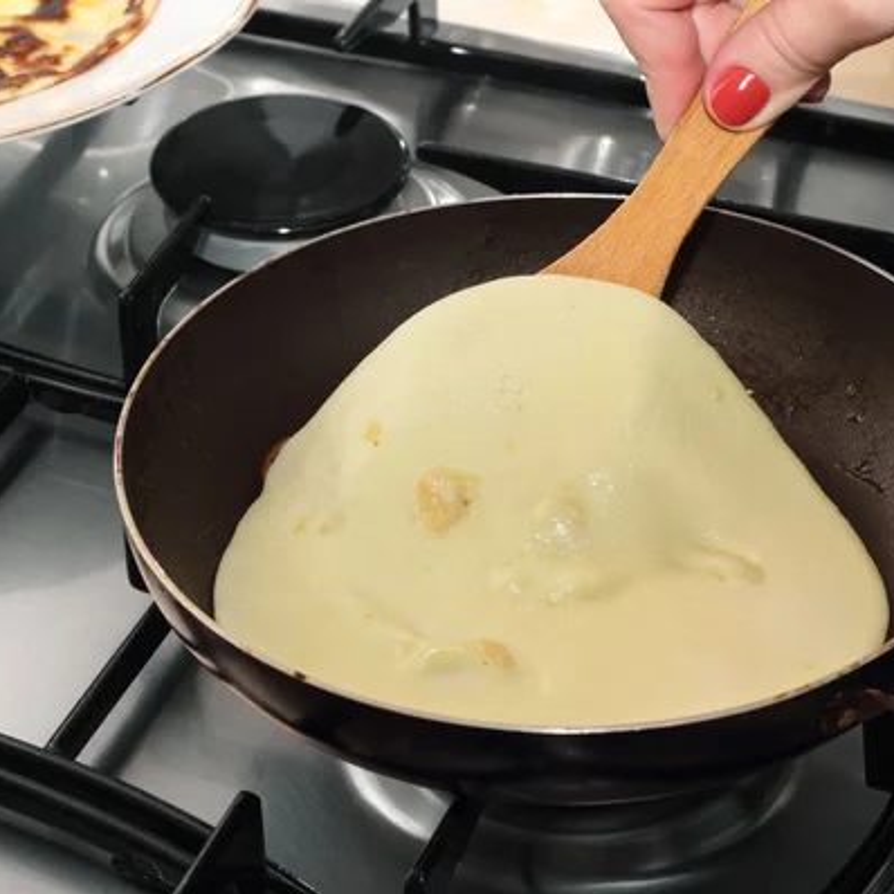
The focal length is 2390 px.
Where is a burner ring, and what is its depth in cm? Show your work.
Position in the image: (281, 165)
Edge pixels: (151, 167), (409, 162)
Size in pixels = sqrt((409 - 151)**2 + (167 - 162)**2) = 258 px
Real size ~ 9.2 cm
Distance = focal length * real size / size in pixels = 2390 * 9.2 / 258 = 85.2 cm
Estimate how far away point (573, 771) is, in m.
0.579
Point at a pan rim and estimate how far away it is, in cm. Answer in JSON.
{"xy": [612, 726], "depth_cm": 56.7}
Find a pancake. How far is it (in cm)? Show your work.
Position in the image: (546, 526)
Edge pixels: (210, 486), (863, 546)
Size in pixels = sqrt((863 - 210)**2 + (546 - 486)**2) = 656 px
Real size ~ 18.6 cm
Distance = focal length * real size / size in pixels = 2390 * 18.6 / 656 = 67.8 cm
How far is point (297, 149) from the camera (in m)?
0.860
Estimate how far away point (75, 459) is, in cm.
76.3
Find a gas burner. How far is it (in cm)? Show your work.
Position in the image: (236, 250)
Edge pixels: (93, 259), (493, 192)
Size in pixels = sqrt((493 - 93)**2 + (259 - 192)**2) = 406 px
Real size ~ 14.4 cm
Distance = focal length * real size / size in pixels = 2390 * 14.4 / 406 = 84.8 cm
